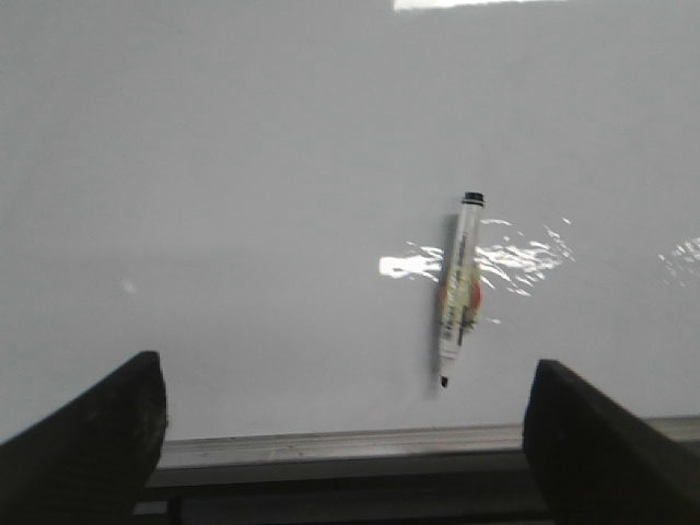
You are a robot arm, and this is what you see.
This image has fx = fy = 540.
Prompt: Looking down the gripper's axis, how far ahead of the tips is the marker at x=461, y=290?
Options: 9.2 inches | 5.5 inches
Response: 9.2 inches

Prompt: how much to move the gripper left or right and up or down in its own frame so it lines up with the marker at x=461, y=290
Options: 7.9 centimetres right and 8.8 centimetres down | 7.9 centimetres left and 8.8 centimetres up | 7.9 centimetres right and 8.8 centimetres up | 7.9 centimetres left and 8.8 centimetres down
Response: 7.9 centimetres right and 8.8 centimetres down

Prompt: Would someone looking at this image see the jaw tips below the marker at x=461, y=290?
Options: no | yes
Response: yes

